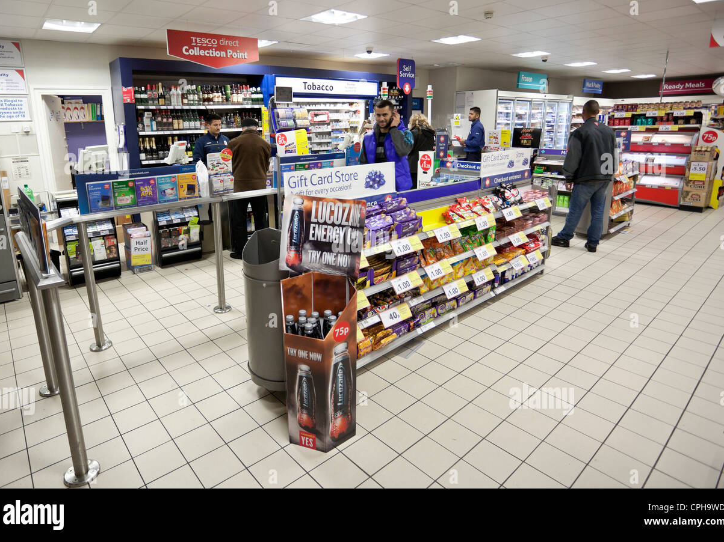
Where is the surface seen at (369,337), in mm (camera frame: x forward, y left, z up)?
(3461, -60, -510)

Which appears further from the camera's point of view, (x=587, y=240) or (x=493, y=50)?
(x=493, y=50)

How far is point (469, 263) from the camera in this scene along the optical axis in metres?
4.41

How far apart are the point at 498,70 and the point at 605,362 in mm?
12925

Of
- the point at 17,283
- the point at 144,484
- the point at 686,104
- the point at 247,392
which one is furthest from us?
the point at 686,104

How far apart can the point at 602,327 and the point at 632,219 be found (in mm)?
5565

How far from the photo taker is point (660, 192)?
9938mm

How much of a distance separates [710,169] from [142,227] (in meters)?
10.6

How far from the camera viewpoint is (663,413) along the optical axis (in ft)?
10.1

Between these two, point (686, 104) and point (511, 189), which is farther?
point (686, 104)

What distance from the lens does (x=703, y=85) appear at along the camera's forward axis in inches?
641

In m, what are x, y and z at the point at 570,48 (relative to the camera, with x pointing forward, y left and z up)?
(10.06, -4.61, 4.92)

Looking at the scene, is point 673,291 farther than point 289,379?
Yes

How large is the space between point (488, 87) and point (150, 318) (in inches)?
517

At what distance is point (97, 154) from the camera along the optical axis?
19.2ft

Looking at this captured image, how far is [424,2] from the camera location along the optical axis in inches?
232

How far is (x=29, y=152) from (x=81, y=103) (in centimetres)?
128

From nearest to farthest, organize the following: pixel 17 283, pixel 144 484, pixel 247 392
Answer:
pixel 144 484 → pixel 247 392 → pixel 17 283

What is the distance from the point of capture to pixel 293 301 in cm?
264

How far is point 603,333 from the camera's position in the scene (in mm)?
4216

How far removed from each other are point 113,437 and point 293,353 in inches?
51.9

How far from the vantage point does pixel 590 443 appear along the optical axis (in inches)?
109

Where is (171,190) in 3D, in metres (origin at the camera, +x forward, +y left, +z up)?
(5.17, 2.16, 0.92)
